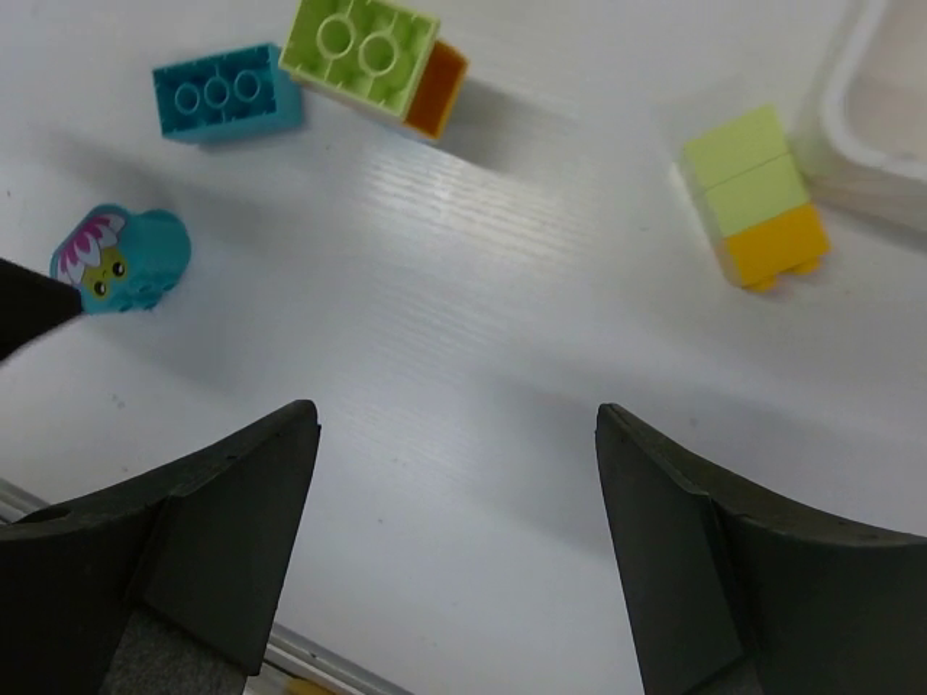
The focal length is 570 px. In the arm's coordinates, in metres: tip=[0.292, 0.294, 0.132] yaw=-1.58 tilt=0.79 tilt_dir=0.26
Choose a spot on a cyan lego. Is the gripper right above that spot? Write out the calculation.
Cyan lego: at (233, 94)
Going straight down, the gripper lands at: (530, 356)
Offset right in the picture ≈ -0.133 m
Offset up in the picture ≈ 0.118 m
Picture right, in the arm's axes = (cos(yaw), sin(yaw)) = (cos(-1.58), sin(-1.58)) = (-0.009, -1.000)
Picture up, in the arm's axes = (-sin(yaw), cos(yaw)) = (1.000, -0.009)
Move = offset right × picture right + offset up × picture up = -0.133 × (-0.009, -1.000) + 0.118 × (1.000, -0.009) = (0.119, 0.132) m
New position = tip + move = (0.292, 0.294) + (0.119, 0.132) = (0.411, 0.426) m
Distance to move = √(0.119² + 0.132²) = 0.178 m
Lined up (within 0.02 m)? 0.178 ≥ 0.02, so no
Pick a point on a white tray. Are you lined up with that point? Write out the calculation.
White tray: at (866, 159)
Going straight down, the gripper lands at: (530, 356)
Offset right in the picture ≈ 0.100 m
Offset up in the picture ≈ 0.066 m
Picture right, in the arm's axes = (cos(yaw), sin(yaw)) = (cos(-1.58), sin(-1.58)) = (-0.009, -1.000)
Picture up, in the arm's axes = (-sin(yaw), cos(yaw)) = (1.000, -0.009)
Move = offset right × picture right + offset up × picture up = 0.100 × (-0.009, -1.000) + 0.066 × (1.000, -0.009) = (0.065, -0.101) m
New position = tip + move = (0.292, 0.294) + (0.065, -0.101) = (0.357, 0.193) m
Distance to move = √(0.065² + (-0.101)²) = 0.120 m
Lined up (within 0.02 m)? 0.120 ≥ 0.02, so no
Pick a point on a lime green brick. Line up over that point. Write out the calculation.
Lime green brick: at (771, 188)
Going straight down, the gripper lands at: (530, 356)
Offset right in the picture ≈ 0.091 m
Offset up in the picture ≈ 0.068 m
Picture right, in the arm's axes = (cos(yaw), sin(yaw)) = (cos(-1.58), sin(-1.58)) = (-0.009, -1.000)
Picture up, in the arm's axes = (-sin(yaw), cos(yaw)) = (1.000, -0.009)
Move = offset right × picture right + offset up × picture up = 0.091 × (-0.009, -1.000) + 0.068 × (1.000, -0.009) = (0.067, -0.092) m
New position = tip + move = (0.292, 0.294) + (0.067, -0.092) = (0.359, 0.202) m
Distance to move = √(0.067² + (-0.092)²) = 0.114 m
Lined up to begin with (within 0.02 m)? 0.114 ≥ 0.02, so no
